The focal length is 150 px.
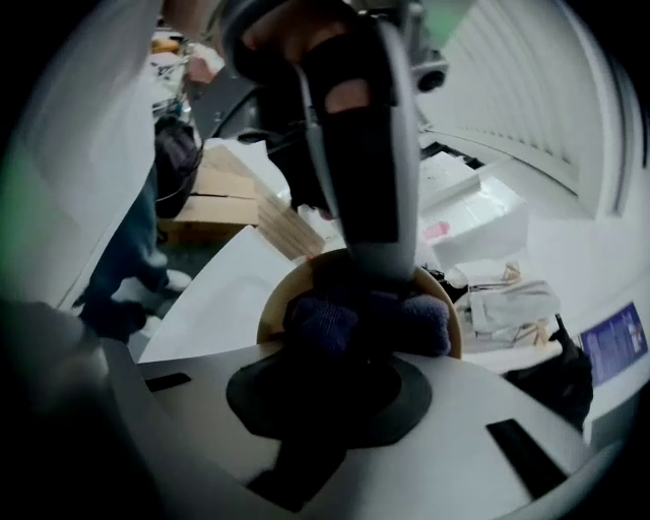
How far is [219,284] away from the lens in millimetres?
272

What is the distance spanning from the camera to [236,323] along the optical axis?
25.6 cm

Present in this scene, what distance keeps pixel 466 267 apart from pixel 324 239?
154.3 centimetres

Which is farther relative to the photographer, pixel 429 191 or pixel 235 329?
pixel 429 191

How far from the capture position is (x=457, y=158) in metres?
1.00

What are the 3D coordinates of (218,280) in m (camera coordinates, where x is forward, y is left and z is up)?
(0.275, 0.233, -0.046)

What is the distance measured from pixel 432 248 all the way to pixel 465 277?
279 mm

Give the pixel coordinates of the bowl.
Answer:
(271, 304)

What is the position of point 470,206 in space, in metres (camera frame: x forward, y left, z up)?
(0.763, -0.903, 0.338)

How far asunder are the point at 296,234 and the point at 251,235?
117.1 cm

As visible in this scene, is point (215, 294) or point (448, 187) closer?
point (215, 294)

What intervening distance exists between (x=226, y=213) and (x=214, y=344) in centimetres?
79.8

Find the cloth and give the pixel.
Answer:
(367, 318)

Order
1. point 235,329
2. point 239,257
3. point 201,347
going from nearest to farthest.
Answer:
point 201,347
point 235,329
point 239,257

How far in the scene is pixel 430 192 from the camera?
102.7 cm

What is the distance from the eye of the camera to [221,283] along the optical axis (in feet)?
0.90

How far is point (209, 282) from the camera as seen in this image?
26.0cm

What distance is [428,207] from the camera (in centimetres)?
106.8

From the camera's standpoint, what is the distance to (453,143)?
2353 millimetres
